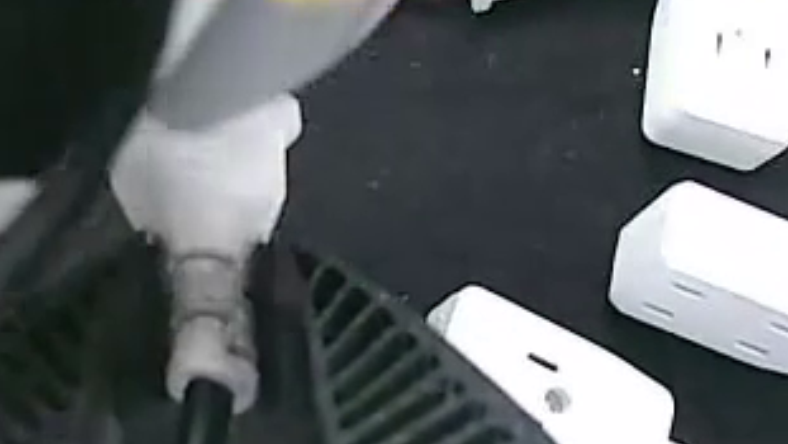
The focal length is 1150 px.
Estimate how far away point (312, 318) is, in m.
0.11
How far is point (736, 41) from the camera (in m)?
0.26
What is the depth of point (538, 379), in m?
0.22
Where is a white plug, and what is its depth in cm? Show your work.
Location: (710, 270)
Endpoints: (731, 357), (785, 222)
Size in the image = sqrt((785 - 731)**2 + (357 - 222)**2) = 145 px
True size ~ 3.1 cm
Distance = focal length * true size / size in the image = 1150 * 3.1 / 145 = 24.6 cm
